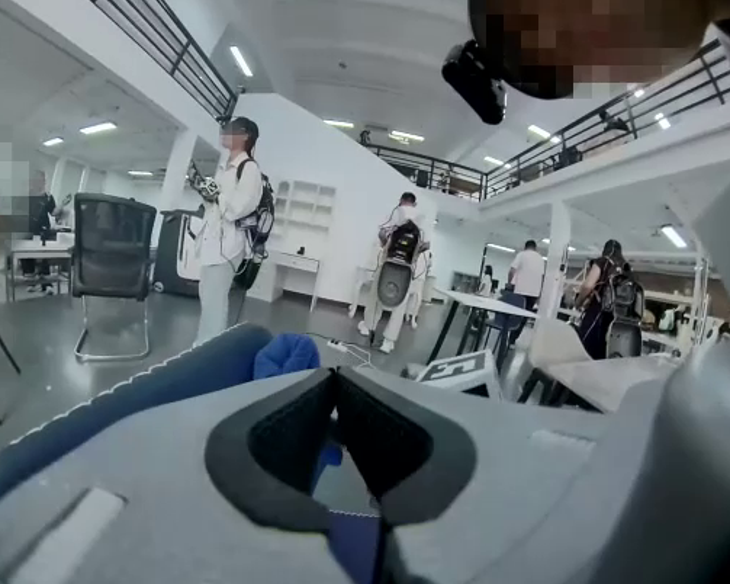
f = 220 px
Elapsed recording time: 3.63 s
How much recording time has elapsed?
3.63 seconds
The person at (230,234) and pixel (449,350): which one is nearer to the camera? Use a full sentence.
Between the person at (230,234) and pixel (449,350), the lens is nearest to the person at (230,234).
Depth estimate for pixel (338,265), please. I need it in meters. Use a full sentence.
Pixel (338,265) sits 3.51 m from the camera.
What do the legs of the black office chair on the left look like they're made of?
They look like shiny, bent metal tubing.
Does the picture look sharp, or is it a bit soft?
It looks a bit soft, with fine details in the background smeared.
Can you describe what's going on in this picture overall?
Several people, some wearing bulky backpacks, are standing around a large, bright indoor workspace with white walls, tables and chairs. A balcony with dark railings runs along the upper level. In the foreground, dark gripper jaws sit above a pale surface with some blue fabric nearby.
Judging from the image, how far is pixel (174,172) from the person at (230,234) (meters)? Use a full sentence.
In the real scene, pixel (174,172) and the person at (230,234) are separated by 2.62 m, point to point.
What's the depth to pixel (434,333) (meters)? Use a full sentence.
Looking through the camera, pixel (434,333) is about 3.36 m away.
